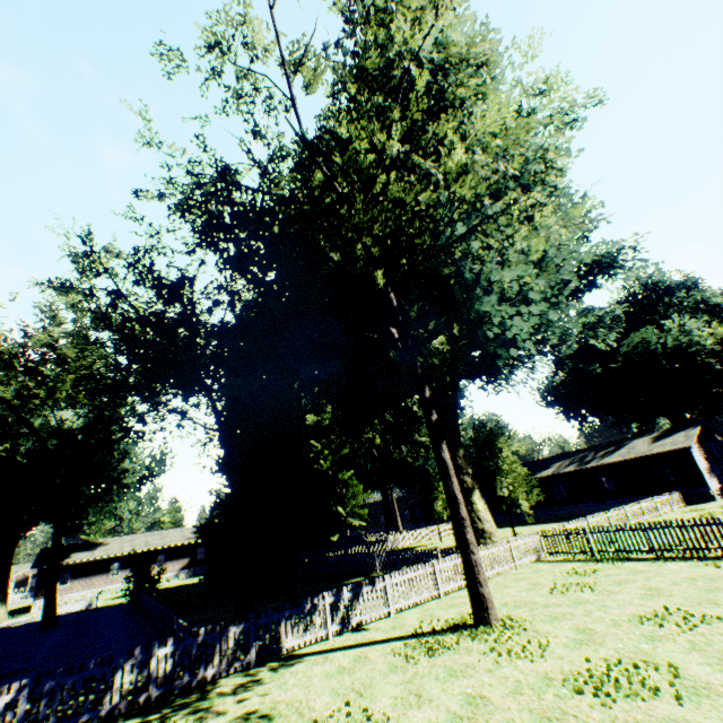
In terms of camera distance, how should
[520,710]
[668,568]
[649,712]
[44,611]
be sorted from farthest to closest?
[44,611] > [668,568] > [520,710] > [649,712]

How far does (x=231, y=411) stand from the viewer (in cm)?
2139

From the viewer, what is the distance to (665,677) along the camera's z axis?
6.22 m

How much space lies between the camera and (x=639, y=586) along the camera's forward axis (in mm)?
11281

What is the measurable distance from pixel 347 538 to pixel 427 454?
1879 cm

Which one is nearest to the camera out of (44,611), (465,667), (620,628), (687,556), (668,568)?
(465,667)

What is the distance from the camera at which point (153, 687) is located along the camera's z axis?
9.04 m

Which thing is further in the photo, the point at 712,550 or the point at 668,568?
the point at 712,550

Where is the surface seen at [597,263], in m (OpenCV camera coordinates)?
(22.32, -9.26, 34.25)

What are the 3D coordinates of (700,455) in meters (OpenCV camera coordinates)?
(29.61, 8.23, 31.53)

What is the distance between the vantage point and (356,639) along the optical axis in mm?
11086

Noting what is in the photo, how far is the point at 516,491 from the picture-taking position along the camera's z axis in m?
21.2

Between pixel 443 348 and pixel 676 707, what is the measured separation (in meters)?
10.4

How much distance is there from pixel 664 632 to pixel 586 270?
3520 cm

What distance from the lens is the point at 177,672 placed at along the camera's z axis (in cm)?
946

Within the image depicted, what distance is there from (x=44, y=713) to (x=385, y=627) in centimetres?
874

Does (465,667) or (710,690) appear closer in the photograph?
(710,690)

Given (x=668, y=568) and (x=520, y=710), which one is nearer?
(x=520, y=710)

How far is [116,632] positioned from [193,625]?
16.7 feet

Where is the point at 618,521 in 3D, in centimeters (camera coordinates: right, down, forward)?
(1663, 1034, 2339)

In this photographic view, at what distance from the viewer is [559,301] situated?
818 inches

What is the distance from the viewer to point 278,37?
381 inches

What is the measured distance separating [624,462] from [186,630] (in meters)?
38.7
